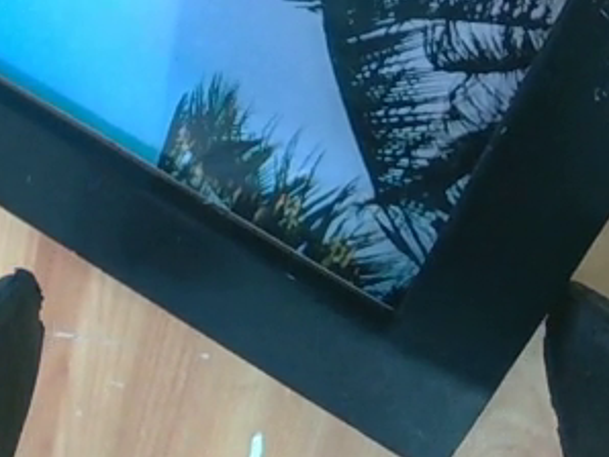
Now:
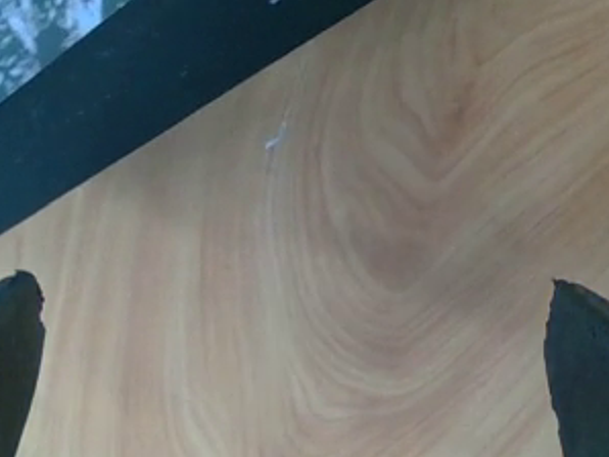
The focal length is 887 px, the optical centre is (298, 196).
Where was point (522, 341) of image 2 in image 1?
out of view
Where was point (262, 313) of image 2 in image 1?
out of view
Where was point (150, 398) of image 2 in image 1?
out of view
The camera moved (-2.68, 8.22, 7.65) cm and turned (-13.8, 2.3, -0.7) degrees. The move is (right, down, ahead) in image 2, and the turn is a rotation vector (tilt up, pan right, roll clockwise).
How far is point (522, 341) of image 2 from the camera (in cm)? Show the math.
Match in image 1: out of view, so can't triangulate
Depth: about 16.6 cm
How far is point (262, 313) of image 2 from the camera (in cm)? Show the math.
Match in image 1: out of view, so can't triangulate
Depth: about 18.6 cm
